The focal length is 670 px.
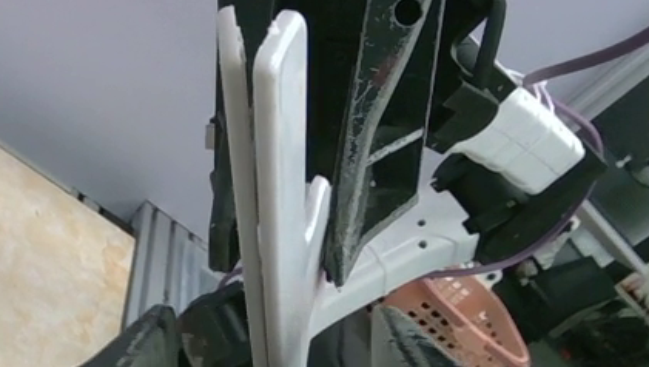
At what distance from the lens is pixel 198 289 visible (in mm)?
796

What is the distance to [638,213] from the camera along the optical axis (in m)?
4.766

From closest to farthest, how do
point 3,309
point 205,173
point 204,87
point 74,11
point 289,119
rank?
point 289,119
point 3,309
point 74,11
point 204,87
point 205,173

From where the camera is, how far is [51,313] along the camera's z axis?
578 millimetres

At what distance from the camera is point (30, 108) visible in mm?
748

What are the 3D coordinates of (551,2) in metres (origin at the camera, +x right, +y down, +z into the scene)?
(0.252, -0.201, 0.783)

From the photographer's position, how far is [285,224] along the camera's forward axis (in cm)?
12.0

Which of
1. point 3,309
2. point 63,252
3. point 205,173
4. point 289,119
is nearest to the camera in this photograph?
point 289,119

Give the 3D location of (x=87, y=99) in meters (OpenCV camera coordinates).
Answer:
(-0.273, -0.096, 0.754)

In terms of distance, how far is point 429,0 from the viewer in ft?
0.660

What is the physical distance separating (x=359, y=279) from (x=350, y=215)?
376 mm

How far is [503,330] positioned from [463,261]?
1.863ft

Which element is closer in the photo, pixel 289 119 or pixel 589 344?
pixel 289 119

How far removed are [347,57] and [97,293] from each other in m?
0.520

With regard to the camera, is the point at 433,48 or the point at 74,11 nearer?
the point at 433,48

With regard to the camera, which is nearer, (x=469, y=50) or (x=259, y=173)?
(x=259, y=173)

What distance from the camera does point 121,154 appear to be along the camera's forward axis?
0.796m

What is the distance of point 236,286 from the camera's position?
1.827 ft

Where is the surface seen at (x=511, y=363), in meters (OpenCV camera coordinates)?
(0.273, 0.265, 0.984)

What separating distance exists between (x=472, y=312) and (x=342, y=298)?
0.656 m

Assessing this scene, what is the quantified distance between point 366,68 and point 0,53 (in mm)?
647

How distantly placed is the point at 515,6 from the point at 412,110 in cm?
61.1

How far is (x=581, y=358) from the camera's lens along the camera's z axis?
468.2 centimetres
